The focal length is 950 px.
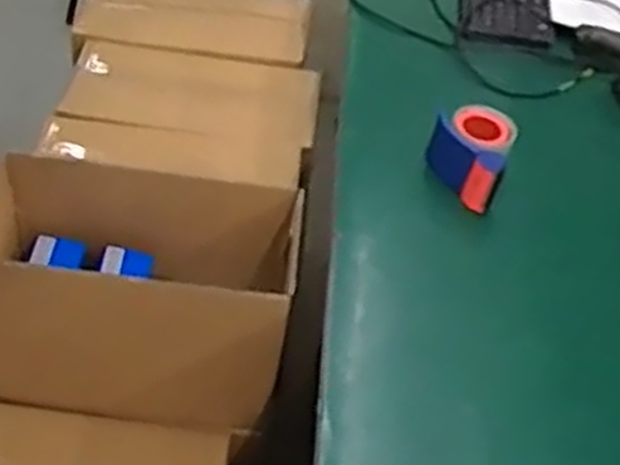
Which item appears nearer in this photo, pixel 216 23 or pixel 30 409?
pixel 30 409

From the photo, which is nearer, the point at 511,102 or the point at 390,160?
the point at 390,160

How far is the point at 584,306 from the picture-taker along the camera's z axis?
1277mm

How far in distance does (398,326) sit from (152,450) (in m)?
0.463

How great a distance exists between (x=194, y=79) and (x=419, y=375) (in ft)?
2.665

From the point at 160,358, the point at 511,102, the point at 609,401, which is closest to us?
the point at 609,401

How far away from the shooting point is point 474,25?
1649mm

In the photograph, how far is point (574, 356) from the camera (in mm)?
1212

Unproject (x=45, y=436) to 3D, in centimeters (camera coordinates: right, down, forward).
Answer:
(-39.6, 30.6, 138.1)

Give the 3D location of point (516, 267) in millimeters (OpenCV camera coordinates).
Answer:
(276, 48, 1308)

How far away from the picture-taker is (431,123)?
1.451m

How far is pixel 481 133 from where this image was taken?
4.493 feet

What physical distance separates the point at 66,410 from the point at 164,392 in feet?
0.531

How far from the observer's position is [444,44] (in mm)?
1602

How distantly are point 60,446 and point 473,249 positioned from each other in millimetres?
665

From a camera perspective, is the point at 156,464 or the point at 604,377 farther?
the point at 156,464

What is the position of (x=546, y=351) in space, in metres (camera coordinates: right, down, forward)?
(0.294, 0.149, 1.208)

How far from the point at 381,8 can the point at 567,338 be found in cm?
69.2

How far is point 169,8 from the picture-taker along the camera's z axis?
1829 mm

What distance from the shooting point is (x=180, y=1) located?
1.850 meters

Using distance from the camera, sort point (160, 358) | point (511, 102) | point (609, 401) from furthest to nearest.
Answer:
point (511, 102), point (160, 358), point (609, 401)

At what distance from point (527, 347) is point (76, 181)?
66.4 centimetres

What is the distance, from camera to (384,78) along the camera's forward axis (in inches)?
59.36
